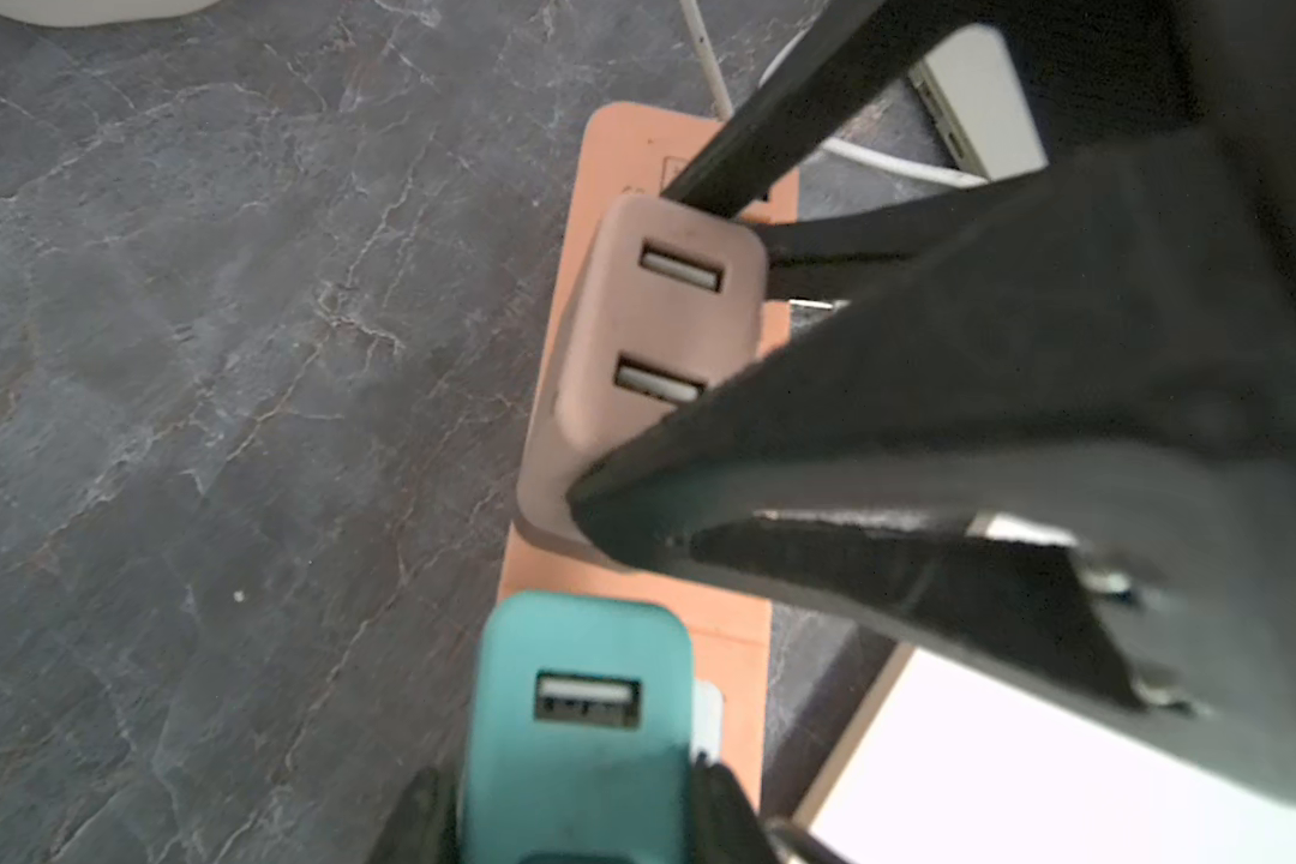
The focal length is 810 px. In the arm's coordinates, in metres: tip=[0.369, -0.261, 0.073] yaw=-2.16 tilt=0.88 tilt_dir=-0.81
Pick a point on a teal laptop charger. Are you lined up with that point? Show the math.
Teal laptop charger: at (586, 665)
Going straight down, the gripper lands at: (564, 802)
Offset right in the picture ~ 0.000 m
Offset up in the picture ~ 0.014 m
Picture right, in the arm's axes = (cos(yaw), sin(yaw)) = (cos(-2.16), sin(-2.16)) = (-0.556, -0.831)
Picture up, in the arm's axes = (-sin(yaw), cos(yaw)) = (0.831, -0.556)
Move = offset right * picture right + offset up * picture up = 0.000 * (-0.556, -0.831) + 0.014 * (0.831, -0.556) = (0.012, -0.008) m
Target = tip + move = (0.369, -0.261) + (0.012, -0.008) = (0.381, -0.269) m
Distance to move = sqrt(0.012**2 + (-0.008)**2) = 0.014 m
Lined up (within 0.02 m)? 0.014 < 0.02, so yes
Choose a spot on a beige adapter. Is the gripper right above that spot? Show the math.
Beige adapter: at (658, 335)
Going straight down, the gripper lands at: (564, 802)
Offset right in the picture ~ 0.010 m
Offset up in the picture ~ 0.053 m
Picture right, in the arm's axes = (cos(yaw), sin(yaw)) = (cos(-2.16), sin(-2.16)) = (-0.556, -0.831)
Picture up, in the arm's axes = (-sin(yaw), cos(yaw)) = (0.831, -0.556)
Move = offset right * picture right + offset up * picture up = 0.010 * (-0.556, -0.831) + 0.053 * (0.831, -0.556) = (0.038, -0.038) m
Target = tip + move = (0.369, -0.261) + (0.038, -0.038) = (0.407, -0.299) m
Distance to move = sqrt(0.038**2 + (-0.038)**2) = 0.054 m
Lined up (within 0.02 m)? 0.054 >= 0.02, so no
